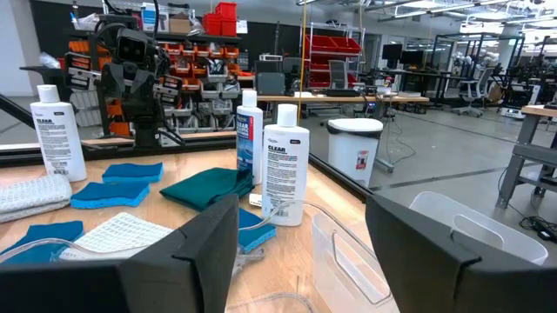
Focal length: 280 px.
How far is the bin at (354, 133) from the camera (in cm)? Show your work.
Physical size ≈ 39.0 cm
Edge pixels: (329, 142), (375, 154)
Size in pixels = √((375 − 329)² + (154 − 142)²) = 48 px
Depth = focal length × physical size ÷ size in pixels = 280 × 39.0 ÷ 48 = 227.5 cm
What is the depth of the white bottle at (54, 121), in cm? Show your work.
Physical size ≈ 17.4 cm
Edge pixels: (46, 85), (68, 180)
Size in pixels = √((68 − 46)² + (180 − 85)²) = 98 px
Depth = focal length × physical size ÷ size in pixels = 280 × 17.4 ÷ 98 = 49.7 cm
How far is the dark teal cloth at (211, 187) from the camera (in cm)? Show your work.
Physical size ≈ 13.6 cm
Edge pixels: (175, 200), (250, 174)
Size in pixels = √((250 − 175)² + (200 − 174)²) = 79 px
Depth = focal length × physical size ÷ size in pixels = 280 × 13.6 ÷ 79 = 48.2 cm
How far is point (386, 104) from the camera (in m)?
2.83
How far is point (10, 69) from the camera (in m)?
4.27
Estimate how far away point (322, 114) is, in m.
5.48
